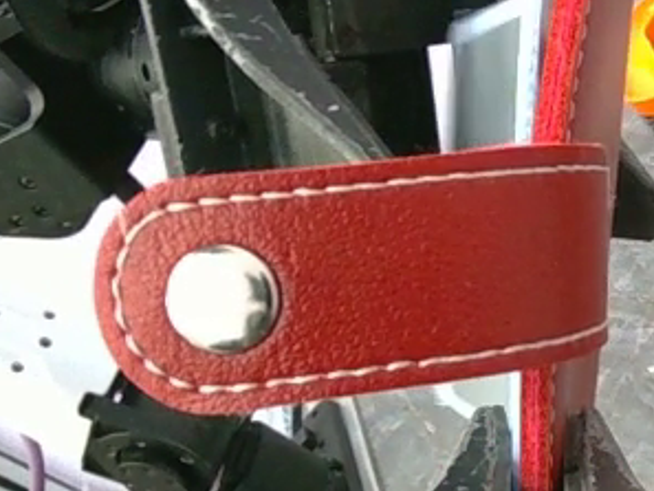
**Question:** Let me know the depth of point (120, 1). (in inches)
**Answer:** I'd say 12.8 inches.

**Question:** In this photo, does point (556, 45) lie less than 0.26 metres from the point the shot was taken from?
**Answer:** Yep.

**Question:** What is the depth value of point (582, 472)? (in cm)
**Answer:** It's 10.7 centimetres away.

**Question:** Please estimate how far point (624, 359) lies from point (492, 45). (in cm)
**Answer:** Close to 29.1 centimetres.

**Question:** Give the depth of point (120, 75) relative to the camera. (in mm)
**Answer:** Maybe 338 millimetres.

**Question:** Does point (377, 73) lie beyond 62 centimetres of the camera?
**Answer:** Nope.

